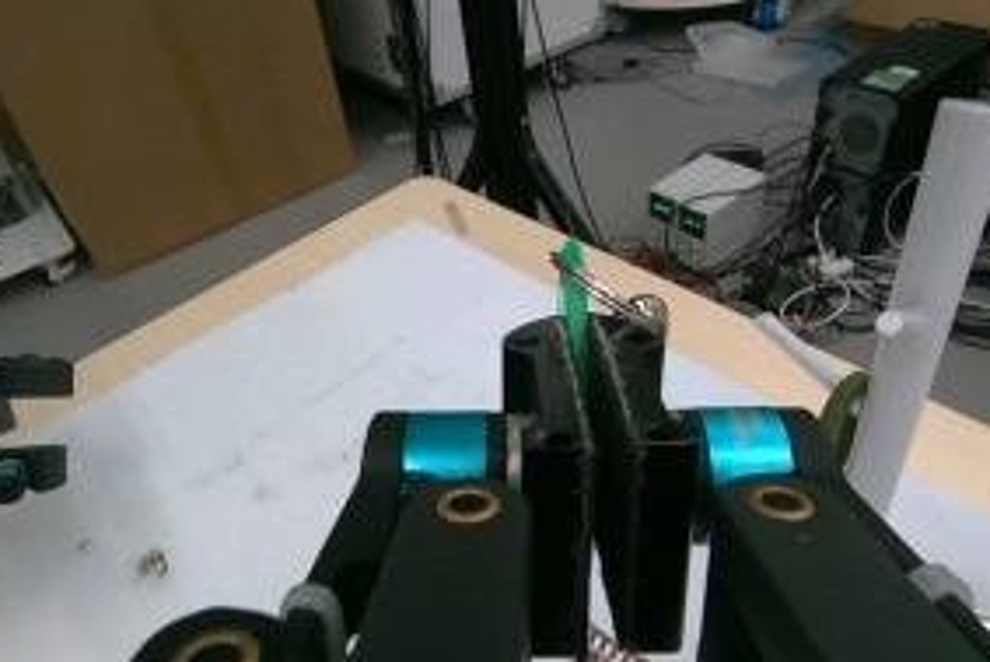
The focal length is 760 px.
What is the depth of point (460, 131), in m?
2.283
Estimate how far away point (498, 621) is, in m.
0.056
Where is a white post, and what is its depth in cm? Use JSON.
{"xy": [974, 134], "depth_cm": 20.0}
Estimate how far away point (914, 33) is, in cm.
154.1
